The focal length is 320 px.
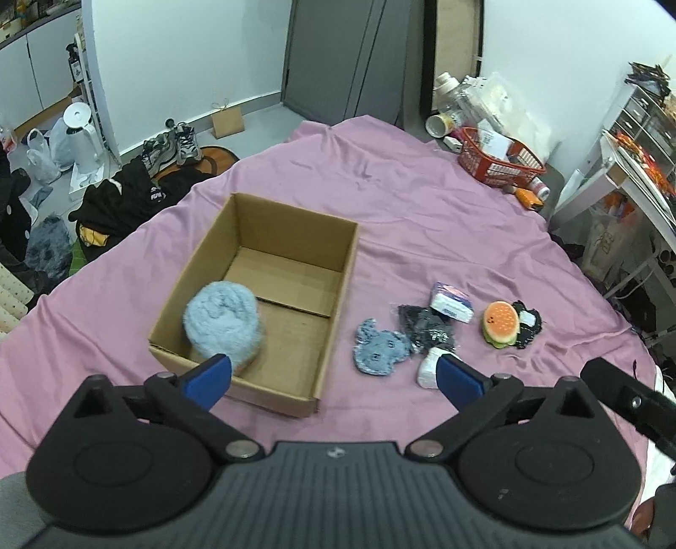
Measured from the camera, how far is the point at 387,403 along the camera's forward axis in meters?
0.316

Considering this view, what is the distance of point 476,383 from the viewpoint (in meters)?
0.096

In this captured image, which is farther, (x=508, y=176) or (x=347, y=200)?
(x=508, y=176)

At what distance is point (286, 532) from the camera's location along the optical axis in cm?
3.8

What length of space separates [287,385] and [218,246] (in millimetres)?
170

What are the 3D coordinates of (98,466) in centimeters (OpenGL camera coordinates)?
(-4.9, -3.8, -4.3)

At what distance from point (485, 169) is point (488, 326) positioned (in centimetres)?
37.1

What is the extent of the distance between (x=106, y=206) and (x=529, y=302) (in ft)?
3.492

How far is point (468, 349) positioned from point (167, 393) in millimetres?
363

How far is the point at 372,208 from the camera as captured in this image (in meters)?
0.475

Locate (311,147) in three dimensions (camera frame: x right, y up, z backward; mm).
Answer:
(-40, 238, -524)

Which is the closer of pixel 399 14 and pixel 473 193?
pixel 473 193

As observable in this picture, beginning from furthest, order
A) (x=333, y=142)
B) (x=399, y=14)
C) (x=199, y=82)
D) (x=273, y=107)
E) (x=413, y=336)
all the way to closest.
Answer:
(x=273, y=107) → (x=199, y=82) → (x=399, y=14) → (x=333, y=142) → (x=413, y=336)

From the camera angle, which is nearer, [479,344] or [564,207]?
[479,344]

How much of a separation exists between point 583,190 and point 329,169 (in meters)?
0.532

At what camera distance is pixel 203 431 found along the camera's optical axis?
6.4 centimetres

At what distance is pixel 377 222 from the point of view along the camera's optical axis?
462 millimetres

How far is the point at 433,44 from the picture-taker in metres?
0.560

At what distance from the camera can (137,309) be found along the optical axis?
33.2 cm

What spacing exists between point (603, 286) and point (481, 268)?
67.8cm

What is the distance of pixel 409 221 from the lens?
1.546 ft

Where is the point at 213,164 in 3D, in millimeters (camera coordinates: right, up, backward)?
(-484, 473, -1146)

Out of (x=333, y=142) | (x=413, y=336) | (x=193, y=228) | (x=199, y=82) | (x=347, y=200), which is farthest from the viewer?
(x=199, y=82)
